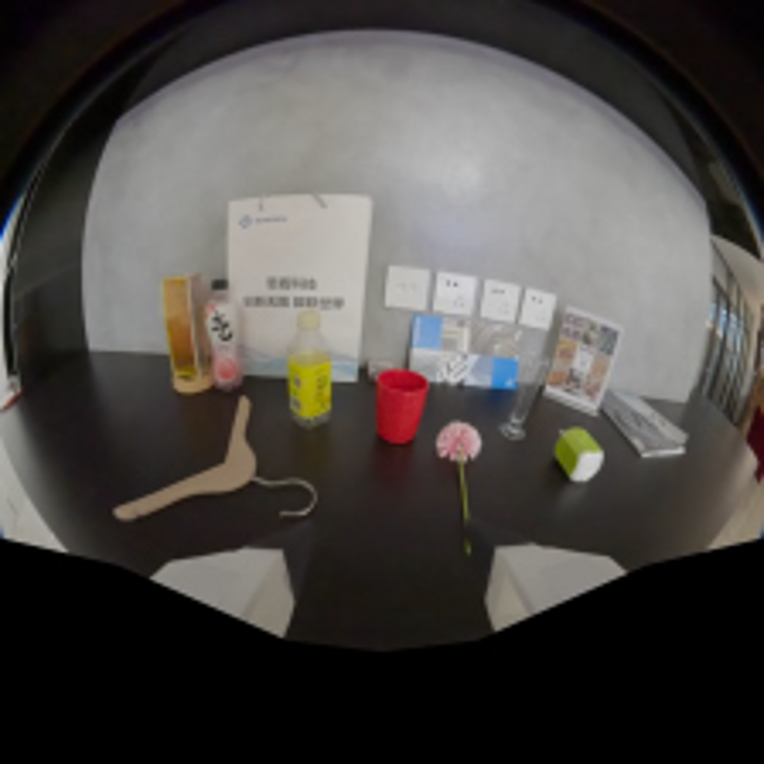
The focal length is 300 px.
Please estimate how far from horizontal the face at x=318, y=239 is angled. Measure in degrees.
85 deg

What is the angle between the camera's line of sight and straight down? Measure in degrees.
64 deg

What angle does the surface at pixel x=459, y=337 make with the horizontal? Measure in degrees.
77 deg

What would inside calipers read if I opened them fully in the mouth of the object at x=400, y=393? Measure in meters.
0.062 meters

